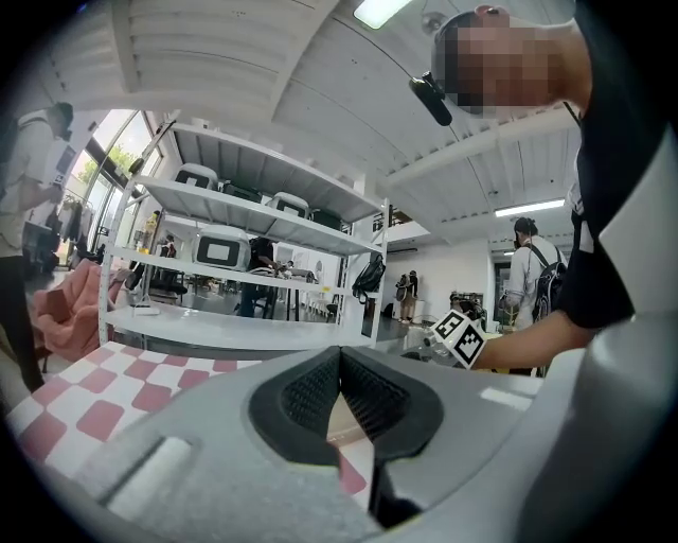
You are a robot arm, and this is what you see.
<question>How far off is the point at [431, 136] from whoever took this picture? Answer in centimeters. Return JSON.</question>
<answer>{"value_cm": 153.5}</answer>
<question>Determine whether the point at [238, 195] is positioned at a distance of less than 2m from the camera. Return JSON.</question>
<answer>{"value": true}</answer>
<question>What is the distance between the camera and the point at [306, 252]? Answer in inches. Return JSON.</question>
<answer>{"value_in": 233.1}</answer>
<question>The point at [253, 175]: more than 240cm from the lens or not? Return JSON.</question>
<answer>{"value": false}</answer>
